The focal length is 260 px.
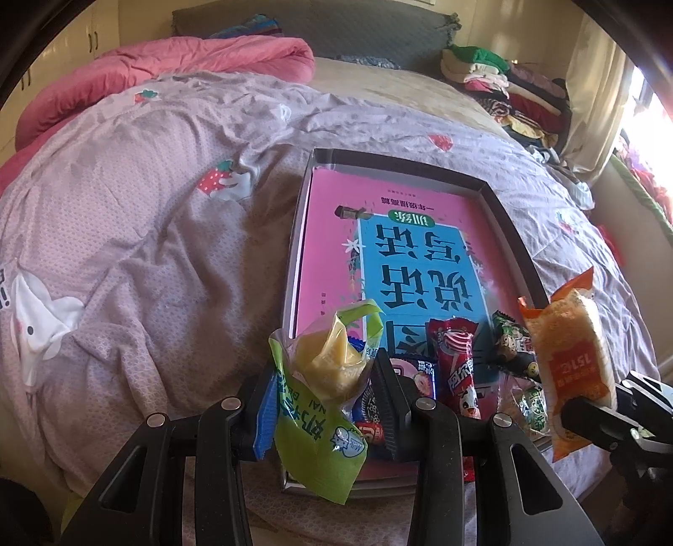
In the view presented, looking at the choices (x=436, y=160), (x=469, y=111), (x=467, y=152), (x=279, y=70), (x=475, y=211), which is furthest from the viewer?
(x=469, y=111)

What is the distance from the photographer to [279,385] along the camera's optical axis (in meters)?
0.10

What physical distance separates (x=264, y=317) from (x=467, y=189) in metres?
0.29

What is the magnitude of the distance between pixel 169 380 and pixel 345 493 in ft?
0.45

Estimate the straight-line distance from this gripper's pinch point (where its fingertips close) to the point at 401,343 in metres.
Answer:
0.07

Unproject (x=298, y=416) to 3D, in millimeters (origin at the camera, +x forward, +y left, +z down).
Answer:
(99, 14, 54)

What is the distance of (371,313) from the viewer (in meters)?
0.12

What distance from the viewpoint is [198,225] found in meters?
0.22

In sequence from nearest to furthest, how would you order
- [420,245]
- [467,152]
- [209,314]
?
[209,314], [420,245], [467,152]

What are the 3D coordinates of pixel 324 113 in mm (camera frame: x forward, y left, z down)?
(407, 13, -327)

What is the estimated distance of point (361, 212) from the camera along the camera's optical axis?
24.6 centimetres

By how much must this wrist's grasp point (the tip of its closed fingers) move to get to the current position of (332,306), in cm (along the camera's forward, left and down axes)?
(5.7, -0.1, -2.1)

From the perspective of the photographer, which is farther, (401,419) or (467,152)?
(467,152)

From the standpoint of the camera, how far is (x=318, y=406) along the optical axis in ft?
0.33

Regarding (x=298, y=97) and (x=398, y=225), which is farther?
(x=298, y=97)

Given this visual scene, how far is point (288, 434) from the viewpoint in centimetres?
9.6

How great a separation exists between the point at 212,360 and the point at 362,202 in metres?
0.20

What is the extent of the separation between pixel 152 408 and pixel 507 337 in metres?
0.25

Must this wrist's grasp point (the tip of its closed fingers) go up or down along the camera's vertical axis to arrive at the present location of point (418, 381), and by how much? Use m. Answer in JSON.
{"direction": "down", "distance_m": 0.020}

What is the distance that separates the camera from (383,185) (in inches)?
10.72

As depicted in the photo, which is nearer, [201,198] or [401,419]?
[401,419]

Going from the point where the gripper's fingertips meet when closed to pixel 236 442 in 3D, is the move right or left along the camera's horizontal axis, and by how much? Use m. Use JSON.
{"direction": "left", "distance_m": 0.029}

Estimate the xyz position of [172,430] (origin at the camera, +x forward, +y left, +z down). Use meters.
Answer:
(0.064, 0.052, 0.047)

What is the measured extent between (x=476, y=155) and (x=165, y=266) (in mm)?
534

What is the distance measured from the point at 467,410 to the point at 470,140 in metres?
0.56

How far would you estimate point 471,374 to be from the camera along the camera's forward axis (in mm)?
137

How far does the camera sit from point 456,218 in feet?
0.86
